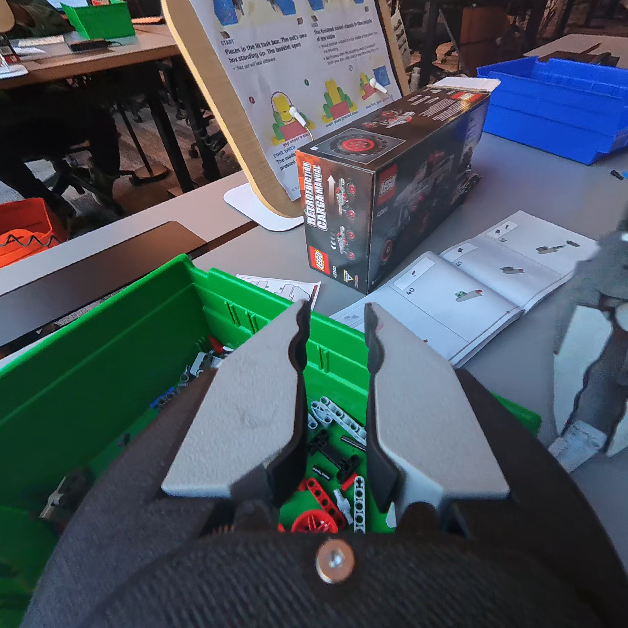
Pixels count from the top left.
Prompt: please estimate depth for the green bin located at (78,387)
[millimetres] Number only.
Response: 243

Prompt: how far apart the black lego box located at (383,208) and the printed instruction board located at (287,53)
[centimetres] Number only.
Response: 21.7

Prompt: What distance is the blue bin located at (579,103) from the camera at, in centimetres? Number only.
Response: 52.9

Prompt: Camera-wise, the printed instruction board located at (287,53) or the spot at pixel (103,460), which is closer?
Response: spot at pixel (103,460)

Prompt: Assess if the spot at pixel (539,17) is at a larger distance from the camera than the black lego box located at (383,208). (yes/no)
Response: Yes.

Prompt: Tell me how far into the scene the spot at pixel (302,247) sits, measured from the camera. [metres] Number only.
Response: 0.454

